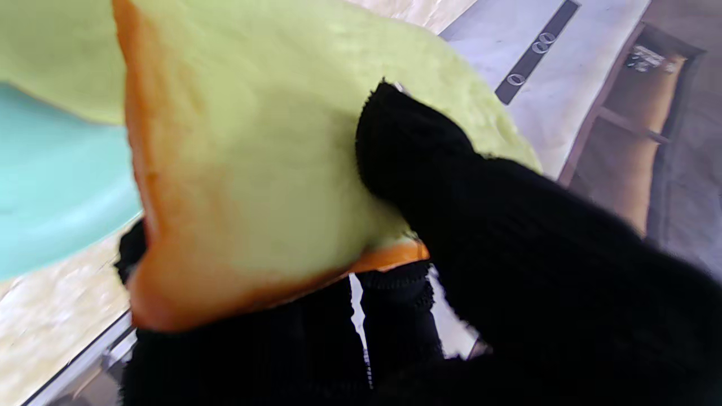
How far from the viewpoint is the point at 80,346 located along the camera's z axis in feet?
0.96

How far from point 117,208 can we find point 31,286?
86 mm

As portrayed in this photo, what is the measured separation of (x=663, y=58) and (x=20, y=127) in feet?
3.27

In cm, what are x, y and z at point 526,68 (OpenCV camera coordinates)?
(35.7, -26.4, 60.9)

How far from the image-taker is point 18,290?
0.21 m

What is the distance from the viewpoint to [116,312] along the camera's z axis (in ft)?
1.00

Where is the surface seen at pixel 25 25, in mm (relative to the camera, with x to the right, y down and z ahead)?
(-133, -73, 123)

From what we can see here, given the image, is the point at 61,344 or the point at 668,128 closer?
the point at 61,344

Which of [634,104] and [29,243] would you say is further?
[634,104]

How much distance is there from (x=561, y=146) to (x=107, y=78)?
619 mm

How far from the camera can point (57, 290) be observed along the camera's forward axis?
0.23 meters

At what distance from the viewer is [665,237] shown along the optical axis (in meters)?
0.45

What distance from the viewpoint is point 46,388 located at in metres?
0.28

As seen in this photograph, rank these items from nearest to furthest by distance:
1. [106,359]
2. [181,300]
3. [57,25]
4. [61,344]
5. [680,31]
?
[181,300] → [57,25] → [61,344] → [106,359] → [680,31]

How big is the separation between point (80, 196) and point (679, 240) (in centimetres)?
70.5

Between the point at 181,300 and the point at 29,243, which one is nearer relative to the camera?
the point at 181,300

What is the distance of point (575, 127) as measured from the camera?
54.9 centimetres

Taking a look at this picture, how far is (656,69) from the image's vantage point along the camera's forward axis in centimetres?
62.5

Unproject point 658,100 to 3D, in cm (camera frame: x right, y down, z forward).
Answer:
(60.7, -19.7, 59.0)

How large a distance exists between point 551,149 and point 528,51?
24.5 cm

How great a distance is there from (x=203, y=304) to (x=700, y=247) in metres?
0.66

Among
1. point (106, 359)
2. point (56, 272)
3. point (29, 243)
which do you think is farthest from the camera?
point (106, 359)

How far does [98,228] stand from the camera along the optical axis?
20.7 cm
